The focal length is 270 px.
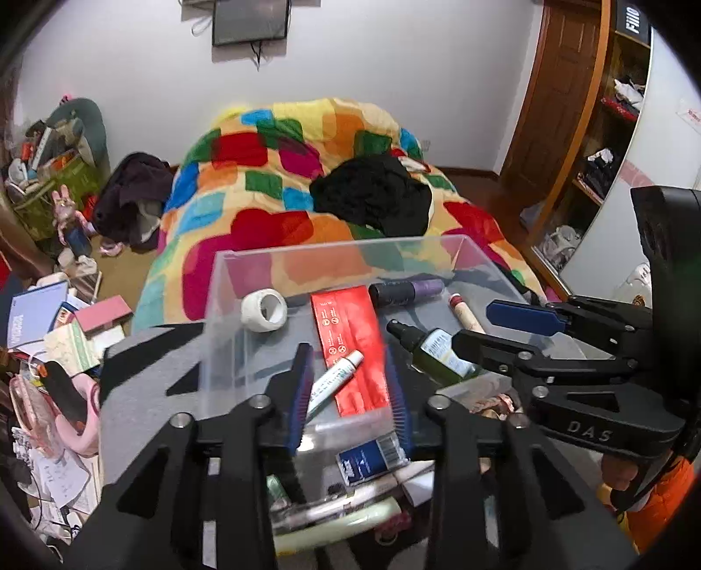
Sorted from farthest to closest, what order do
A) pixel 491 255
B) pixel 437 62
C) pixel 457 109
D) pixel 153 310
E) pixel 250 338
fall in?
pixel 457 109
pixel 437 62
pixel 491 255
pixel 153 310
pixel 250 338

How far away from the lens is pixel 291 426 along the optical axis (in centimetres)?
7.0

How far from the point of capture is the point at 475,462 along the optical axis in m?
0.050

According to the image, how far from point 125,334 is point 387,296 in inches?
23.95

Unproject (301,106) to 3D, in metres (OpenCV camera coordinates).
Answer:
(-0.156, -0.553, 0.704)

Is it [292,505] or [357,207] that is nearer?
[292,505]

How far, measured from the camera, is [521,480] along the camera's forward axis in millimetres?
42

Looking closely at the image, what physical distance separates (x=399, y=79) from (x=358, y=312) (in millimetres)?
1777

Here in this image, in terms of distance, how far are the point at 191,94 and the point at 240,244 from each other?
1367 mm

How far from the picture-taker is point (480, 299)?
10.27 inches

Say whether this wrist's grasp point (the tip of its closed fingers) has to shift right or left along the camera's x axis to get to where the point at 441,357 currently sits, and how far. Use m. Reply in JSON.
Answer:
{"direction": "right", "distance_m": 0.069}

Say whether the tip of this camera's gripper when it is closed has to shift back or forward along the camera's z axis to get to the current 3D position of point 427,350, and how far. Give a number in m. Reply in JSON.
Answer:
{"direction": "forward", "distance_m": 0.067}

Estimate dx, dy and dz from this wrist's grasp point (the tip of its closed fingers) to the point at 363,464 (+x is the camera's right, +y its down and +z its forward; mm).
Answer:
(9, 91, 25)

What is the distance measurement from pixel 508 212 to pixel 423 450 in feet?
7.094

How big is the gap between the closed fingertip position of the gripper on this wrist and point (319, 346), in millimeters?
118

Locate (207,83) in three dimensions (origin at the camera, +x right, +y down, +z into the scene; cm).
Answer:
(-79.8, -110.6, 102.2)

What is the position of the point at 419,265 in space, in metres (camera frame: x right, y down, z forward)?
(0.075, -0.019, 0.286)

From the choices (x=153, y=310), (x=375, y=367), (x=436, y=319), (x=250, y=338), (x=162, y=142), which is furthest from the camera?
(x=162, y=142)

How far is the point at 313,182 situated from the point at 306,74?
1074 millimetres

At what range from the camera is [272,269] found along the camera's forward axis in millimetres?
238

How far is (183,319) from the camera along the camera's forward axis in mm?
329

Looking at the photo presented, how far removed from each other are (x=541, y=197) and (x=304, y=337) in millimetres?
2263

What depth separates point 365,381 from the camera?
0.691 feet

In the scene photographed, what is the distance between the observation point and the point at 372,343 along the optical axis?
22.9 cm

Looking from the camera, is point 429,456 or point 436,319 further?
point 436,319

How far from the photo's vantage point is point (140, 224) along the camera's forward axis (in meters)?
0.642

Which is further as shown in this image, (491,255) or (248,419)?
(491,255)
